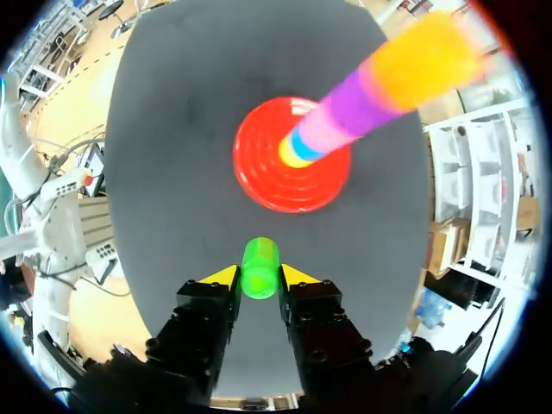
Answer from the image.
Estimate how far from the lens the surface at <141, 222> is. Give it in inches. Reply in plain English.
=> The surface at <141, 222> has a depth from the camera of 9.9 inches.
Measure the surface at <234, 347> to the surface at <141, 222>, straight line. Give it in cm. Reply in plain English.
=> In the real scene, the surface at <234, 347> and the surface at <141, 222> are separated by 30.7 centimeters, point to point.
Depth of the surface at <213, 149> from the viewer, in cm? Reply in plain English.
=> The range from the camera to the surface at <213, 149> is 25.0 centimeters.
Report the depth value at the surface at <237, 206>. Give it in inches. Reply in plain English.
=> In camera coordinates, the surface at <237, 206> has a depth of 10.2 inches.
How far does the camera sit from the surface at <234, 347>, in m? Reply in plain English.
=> The surface at <234, 347> has a depth from the camera of 0.287 meters.
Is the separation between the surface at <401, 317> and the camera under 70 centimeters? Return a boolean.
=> true
